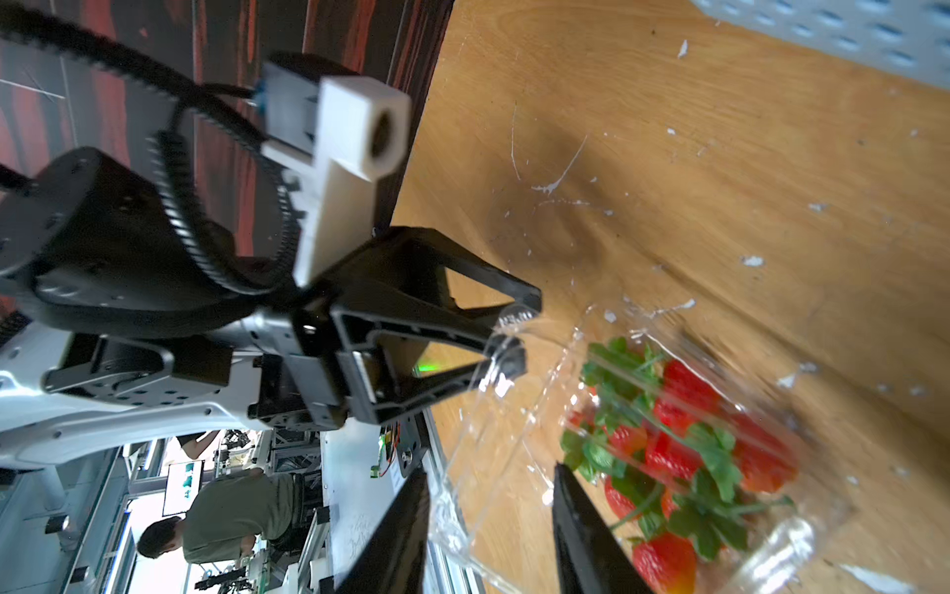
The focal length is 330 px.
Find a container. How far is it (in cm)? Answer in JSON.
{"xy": [714, 491], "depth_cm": 11.7}
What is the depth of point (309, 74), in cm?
12.2
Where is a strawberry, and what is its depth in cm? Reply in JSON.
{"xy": [684, 388], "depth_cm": 13.7}
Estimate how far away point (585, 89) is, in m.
0.215
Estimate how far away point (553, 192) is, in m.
0.233
